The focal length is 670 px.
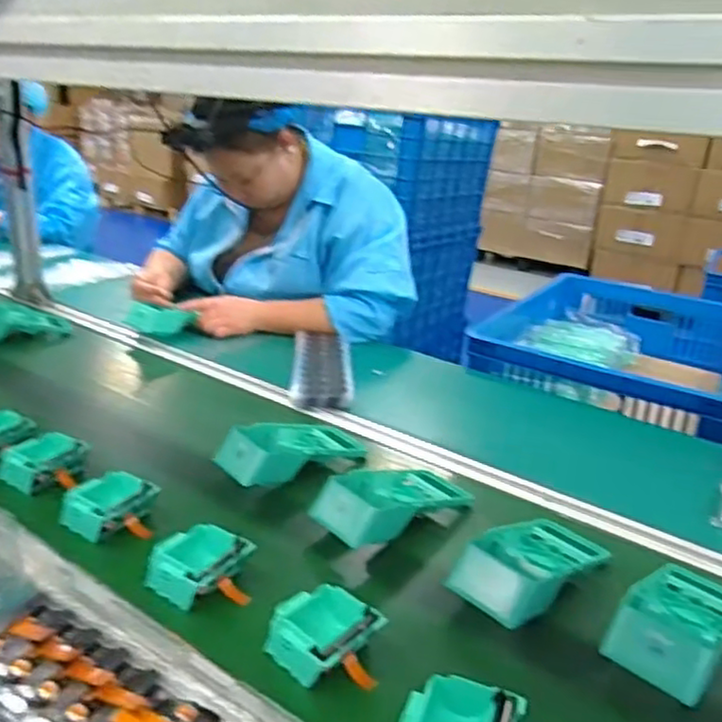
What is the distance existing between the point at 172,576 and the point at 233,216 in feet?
3.21

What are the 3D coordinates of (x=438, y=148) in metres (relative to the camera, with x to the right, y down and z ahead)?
(0.267, -0.728, 2.290)

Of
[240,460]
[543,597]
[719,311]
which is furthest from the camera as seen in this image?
[719,311]

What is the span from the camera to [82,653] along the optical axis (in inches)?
19.65

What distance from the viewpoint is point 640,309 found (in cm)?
181.6

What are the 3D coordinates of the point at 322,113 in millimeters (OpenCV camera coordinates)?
(-132, -853, 2304)

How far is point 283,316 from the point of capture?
1306 mm

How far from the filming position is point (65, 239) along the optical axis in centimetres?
200.2

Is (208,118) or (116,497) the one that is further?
(208,118)

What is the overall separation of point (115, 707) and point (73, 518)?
268mm

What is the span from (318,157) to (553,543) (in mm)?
969

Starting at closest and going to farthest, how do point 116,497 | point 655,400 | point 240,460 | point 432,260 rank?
point 116,497 → point 240,460 → point 655,400 → point 432,260

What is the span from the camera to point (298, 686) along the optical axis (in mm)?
541

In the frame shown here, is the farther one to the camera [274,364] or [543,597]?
[274,364]

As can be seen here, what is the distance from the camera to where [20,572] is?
1.887 feet

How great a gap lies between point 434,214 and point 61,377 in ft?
4.79

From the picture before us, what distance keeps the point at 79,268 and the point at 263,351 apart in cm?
61.2

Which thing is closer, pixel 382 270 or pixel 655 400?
pixel 655 400

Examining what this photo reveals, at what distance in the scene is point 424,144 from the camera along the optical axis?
6.993 feet

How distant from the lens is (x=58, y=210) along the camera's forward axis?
1.98 meters

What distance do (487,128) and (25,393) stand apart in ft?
6.31

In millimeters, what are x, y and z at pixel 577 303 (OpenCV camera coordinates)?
(606, -160, 1866)

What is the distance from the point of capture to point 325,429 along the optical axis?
936mm
